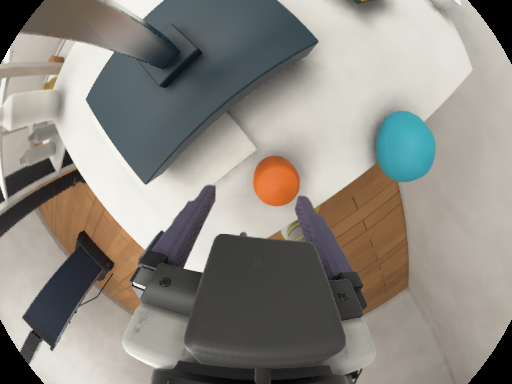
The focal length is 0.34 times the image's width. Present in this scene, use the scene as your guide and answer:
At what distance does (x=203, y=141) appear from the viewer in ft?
0.674

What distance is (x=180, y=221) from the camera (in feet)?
0.334

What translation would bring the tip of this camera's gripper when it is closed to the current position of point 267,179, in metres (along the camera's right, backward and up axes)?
(0.011, -0.009, 0.019)

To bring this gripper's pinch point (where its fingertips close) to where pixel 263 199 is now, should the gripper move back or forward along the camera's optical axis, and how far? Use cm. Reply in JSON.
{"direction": "forward", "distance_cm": 2.0}

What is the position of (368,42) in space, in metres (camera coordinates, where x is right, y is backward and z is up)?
(0.161, -0.141, 0.214)

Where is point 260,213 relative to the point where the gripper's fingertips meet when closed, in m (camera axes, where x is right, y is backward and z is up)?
(0.006, -0.082, -0.025)

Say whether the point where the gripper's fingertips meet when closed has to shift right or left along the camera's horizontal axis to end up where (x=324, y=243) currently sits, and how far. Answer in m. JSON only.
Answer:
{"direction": "right", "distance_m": 0.043}

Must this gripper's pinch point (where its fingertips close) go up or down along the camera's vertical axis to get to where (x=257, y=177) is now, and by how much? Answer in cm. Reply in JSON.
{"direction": "up", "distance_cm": 2.1}

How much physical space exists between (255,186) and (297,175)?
47mm

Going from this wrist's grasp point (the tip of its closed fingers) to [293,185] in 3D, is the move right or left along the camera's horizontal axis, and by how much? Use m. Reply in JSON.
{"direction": "right", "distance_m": 0.039}

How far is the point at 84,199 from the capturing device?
1.212 metres

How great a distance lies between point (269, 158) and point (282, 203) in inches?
2.12

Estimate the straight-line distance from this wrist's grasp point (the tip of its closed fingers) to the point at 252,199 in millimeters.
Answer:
74

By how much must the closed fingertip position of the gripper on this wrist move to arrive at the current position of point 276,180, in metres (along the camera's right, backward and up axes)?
(0.021, -0.007, 0.018)

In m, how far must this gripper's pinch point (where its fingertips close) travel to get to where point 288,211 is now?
0.096

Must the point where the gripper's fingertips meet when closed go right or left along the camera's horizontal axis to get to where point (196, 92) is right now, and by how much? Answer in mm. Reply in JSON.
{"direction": "left", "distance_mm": 55}

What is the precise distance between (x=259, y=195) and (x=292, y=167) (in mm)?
47

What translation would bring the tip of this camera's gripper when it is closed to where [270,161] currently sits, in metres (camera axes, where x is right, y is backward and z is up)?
(0.015, -0.015, 0.039)

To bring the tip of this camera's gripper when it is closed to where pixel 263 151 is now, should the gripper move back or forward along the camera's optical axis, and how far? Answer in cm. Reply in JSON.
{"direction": "forward", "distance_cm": 4.6}

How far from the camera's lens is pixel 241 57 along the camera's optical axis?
0.120m
